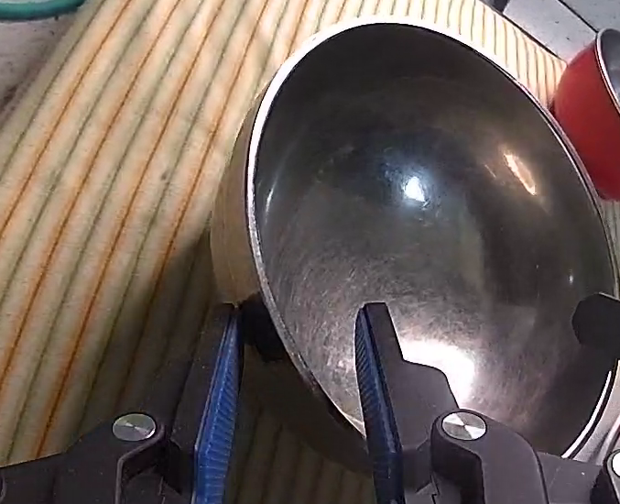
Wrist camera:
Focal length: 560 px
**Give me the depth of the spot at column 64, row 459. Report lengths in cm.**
About 7.3 cm

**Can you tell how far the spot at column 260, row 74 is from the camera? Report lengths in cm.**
About 21.8 cm

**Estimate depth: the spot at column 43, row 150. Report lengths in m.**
About 0.169 m

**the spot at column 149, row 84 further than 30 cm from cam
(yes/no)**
No

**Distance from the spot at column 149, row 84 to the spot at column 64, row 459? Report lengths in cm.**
About 15.2 cm

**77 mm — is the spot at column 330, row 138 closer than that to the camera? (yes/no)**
No

